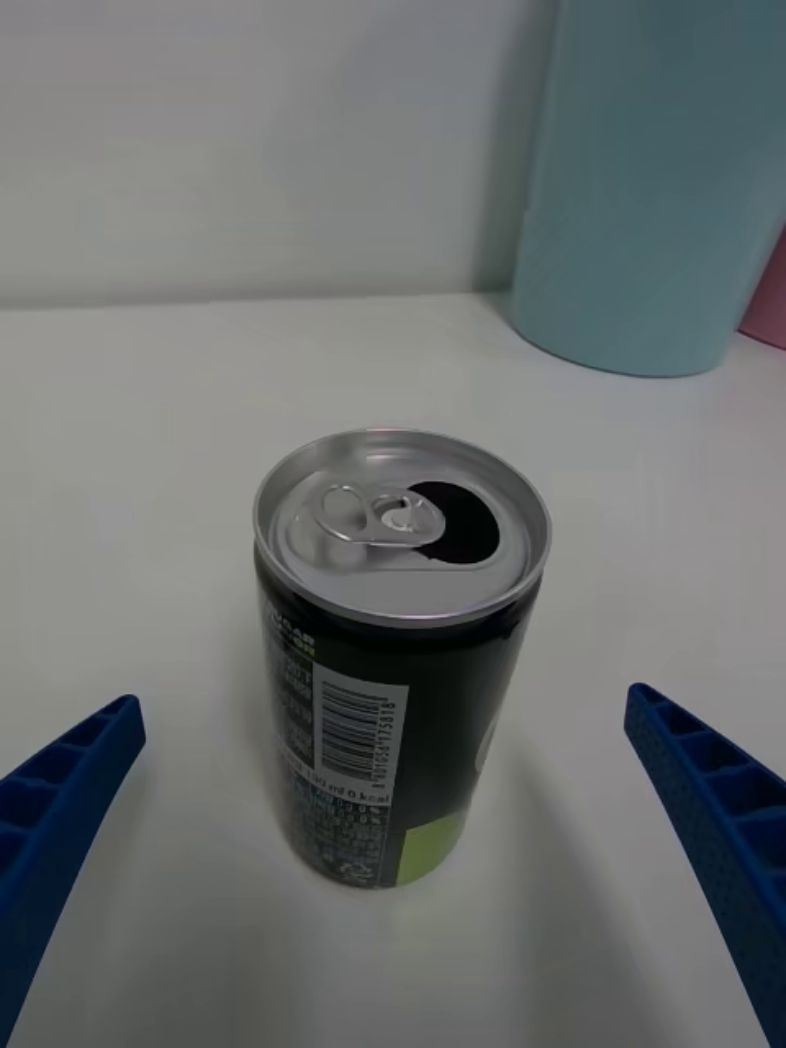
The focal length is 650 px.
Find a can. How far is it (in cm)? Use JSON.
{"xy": [398, 655], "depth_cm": 10.1}
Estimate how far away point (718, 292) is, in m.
0.362
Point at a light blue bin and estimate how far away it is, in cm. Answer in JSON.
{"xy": [647, 182], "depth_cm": 32.9}
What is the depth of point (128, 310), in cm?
42.5
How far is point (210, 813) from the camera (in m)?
0.171
